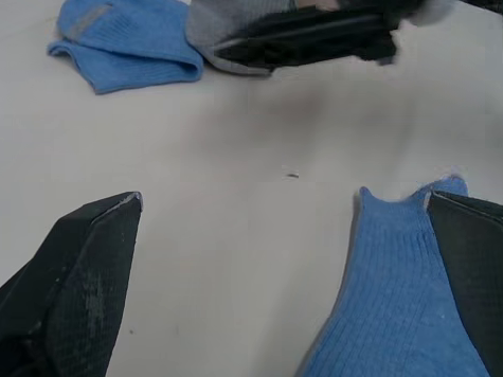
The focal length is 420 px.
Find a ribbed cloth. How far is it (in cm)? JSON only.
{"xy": [124, 40], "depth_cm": 30.0}
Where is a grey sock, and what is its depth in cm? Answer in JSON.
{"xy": [230, 0], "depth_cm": 33.4}
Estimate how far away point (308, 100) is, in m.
0.31
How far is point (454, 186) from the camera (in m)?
0.26
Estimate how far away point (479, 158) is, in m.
0.29
